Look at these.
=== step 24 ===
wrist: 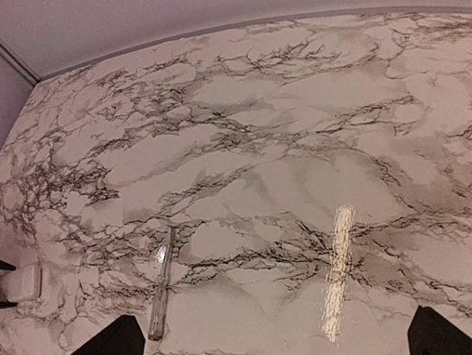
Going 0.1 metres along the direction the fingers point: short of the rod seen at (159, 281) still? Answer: Yes
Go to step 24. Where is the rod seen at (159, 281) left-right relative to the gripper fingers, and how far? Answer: 0.127 metres left or so.
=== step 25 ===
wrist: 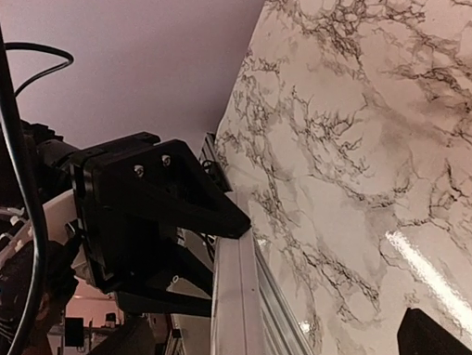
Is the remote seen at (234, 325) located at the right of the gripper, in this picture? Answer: No
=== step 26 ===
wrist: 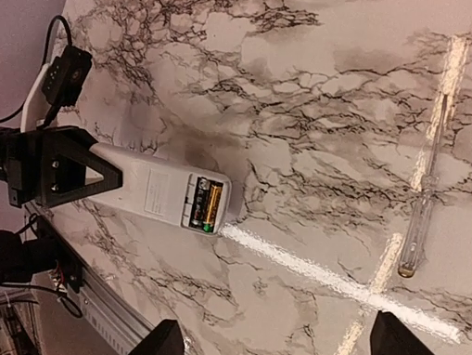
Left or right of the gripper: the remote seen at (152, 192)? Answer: Left, as far as I can tell.
